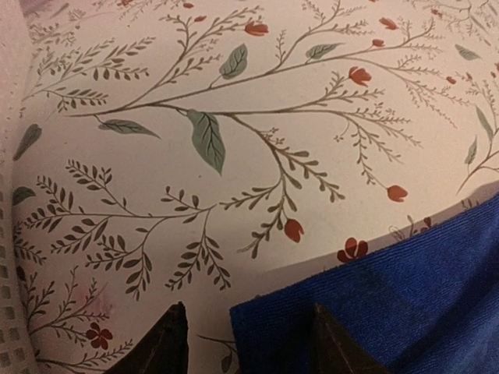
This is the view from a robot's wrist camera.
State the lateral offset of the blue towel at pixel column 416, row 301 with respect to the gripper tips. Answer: right 3.0 inches
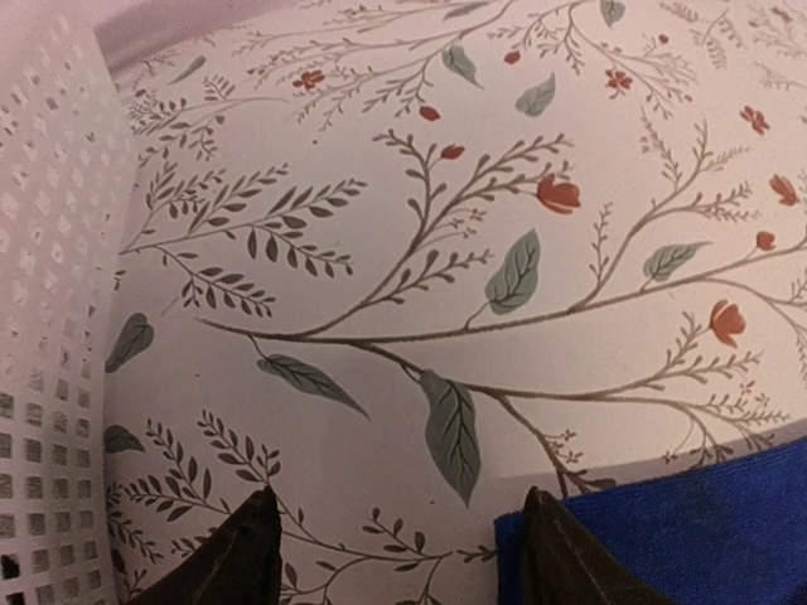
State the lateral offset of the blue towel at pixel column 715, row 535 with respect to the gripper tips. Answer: right 3.7 inches
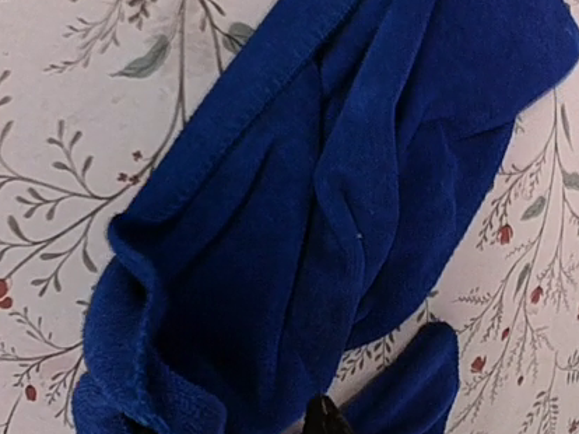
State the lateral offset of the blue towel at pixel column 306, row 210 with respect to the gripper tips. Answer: right 1.1 inches
